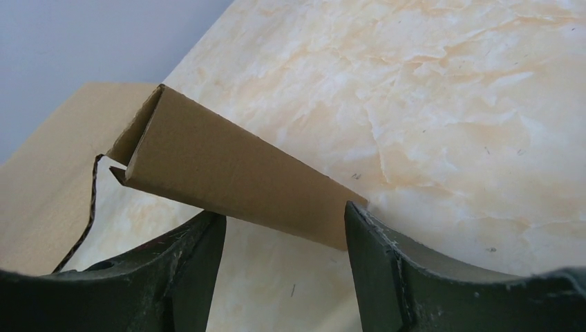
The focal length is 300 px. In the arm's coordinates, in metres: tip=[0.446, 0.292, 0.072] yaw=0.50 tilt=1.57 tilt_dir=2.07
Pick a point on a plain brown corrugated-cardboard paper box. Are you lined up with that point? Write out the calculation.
Plain brown corrugated-cardboard paper box: pixel (200, 162)
Where the gripper would land if lowered straight down: (285, 209)
Gap right in the picture ≈ 0.004 m
Gap up in the picture ≈ -0.011 m (measured parallel to the ground, though from here the point appears above the landing spot)
Picture right, in the arm's axes = (cos(yaw), sin(yaw)) = (cos(0.50), sin(0.50)) = (0.878, 0.479)
Picture up, in the arm's axes = (-sin(yaw), cos(yaw)) = (-0.479, 0.878)
Move = gap right × picture right + gap up × picture up = 0.004 × (0.878, 0.479) + (-0.011) × (-0.479, 0.878) = (0.009, -0.008) m
Goal = tip + move = (0.446, 0.292) + (0.009, -0.008) = (0.455, 0.284) m
Length of the move = √(0.009² + (-0.008)²) = 0.012 m
Lined up (within 0.02 m)? 0.012 < 0.02, so yes
